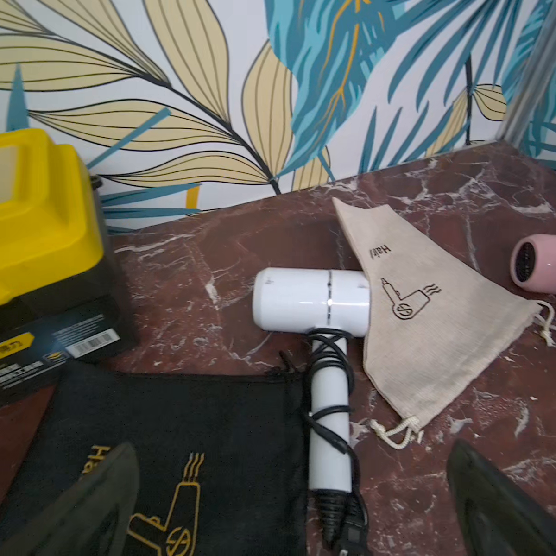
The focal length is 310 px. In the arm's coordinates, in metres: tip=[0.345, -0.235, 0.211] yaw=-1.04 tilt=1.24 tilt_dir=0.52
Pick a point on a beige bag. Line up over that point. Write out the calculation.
Beige bag: at (445, 319)
Spot straight below the gripper: (286, 540)
Error right in the picture ≈ 0.185 m
Error up in the picture ≈ 0.191 m
Picture right, in the arm's axes = (cos(yaw), sin(yaw)) = (cos(-1.04), sin(-1.04)) = (0.506, -0.862)
Picture up, in the arm's axes = (-sin(yaw), cos(yaw)) = (0.862, 0.506)
Move = error right * picture right + error up * picture up = 0.185 * (0.506, -0.862) + 0.191 * (0.862, 0.506) = (0.258, -0.063) m
Target = tip + move = (0.345, -0.235) + (0.258, -0.063) = (0.603, -0.298) m
Length of the move = sqrt(0.258^2 + (-0.063)^2) = 0.266 m
Lined up to begin with (within 0.02 m)? 0.266 >= 0.02, so no
